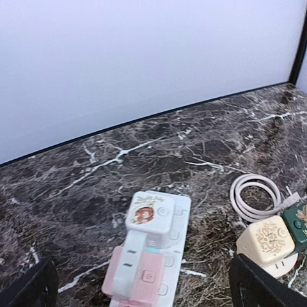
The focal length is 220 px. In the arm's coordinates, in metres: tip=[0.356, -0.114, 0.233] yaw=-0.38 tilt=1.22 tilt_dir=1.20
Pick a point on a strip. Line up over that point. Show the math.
Strip: at (177, 238)
Going straight down, the gripper lands at: (148, 303)
Gap right in the image ~ 0.045 m
Gap up in the image ~ 0.100 m
Image right, in the arm's axes = (cos(yaw), sin(yaw)) = (cos(-0.38), sin(-0.38)) = (0.929, -0.371)
Image up, in the arm's axes = (-sin(yaw), cos(yaw)) = (0.371, 0.929)
Move = gap right * image right + gap up * image up = 0.045 * (0.929, -0.371) + 0.100 * (0.371, 0.929) = (0.079, 0.076) m
New position = tip + move = (0.356, -0.114) + (0.079, 0.076) = (0.435, -0.038) m
Length of the move = sqrt(0.079**2 + 0.076**2) = 0.110 m
Lined up already (within 0.02 m)? 0.110 >= 0.02, so no
